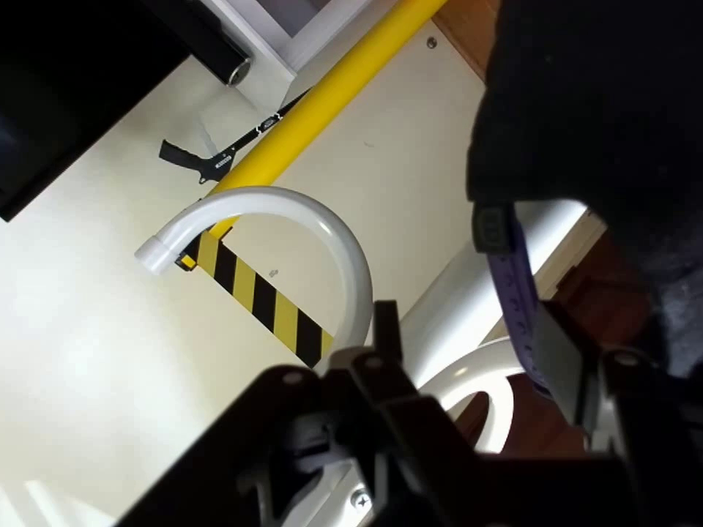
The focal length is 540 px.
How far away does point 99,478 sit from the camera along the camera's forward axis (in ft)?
4.73

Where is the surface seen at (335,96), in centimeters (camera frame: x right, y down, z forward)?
(-2.9, -29.7, 96.0)

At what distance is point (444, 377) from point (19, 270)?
139.7 cm

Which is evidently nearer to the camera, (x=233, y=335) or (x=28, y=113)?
(x=28, y=113)

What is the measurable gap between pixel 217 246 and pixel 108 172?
0.71m

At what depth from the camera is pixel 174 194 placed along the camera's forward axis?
145.3 cm

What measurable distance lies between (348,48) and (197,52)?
1.209 ft

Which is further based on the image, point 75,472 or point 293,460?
point 75,472

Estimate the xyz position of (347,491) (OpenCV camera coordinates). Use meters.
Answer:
(-0.002, 0.099, 0.232)

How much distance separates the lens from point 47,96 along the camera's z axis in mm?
1126

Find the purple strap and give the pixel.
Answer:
[518,307]

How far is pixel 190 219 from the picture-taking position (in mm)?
288

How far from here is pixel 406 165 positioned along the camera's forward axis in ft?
5.50

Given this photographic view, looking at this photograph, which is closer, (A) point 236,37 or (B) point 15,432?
(A) point 236,37

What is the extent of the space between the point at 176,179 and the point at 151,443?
2.352ft

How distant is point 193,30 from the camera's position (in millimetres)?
1127

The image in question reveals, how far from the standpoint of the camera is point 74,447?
1.42 metres

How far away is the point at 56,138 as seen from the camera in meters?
1.12
